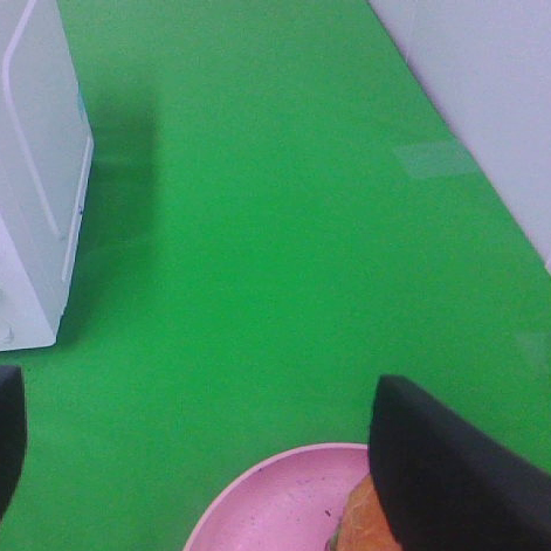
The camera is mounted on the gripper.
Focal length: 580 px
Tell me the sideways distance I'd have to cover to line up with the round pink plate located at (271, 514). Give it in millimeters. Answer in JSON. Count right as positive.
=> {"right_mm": 47}
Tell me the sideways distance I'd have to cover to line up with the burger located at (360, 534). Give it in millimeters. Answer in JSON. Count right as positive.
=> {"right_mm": 75}
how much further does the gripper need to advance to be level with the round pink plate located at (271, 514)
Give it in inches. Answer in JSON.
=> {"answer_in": 7.2}
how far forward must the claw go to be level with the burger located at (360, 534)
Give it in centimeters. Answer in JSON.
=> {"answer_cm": 10.7}
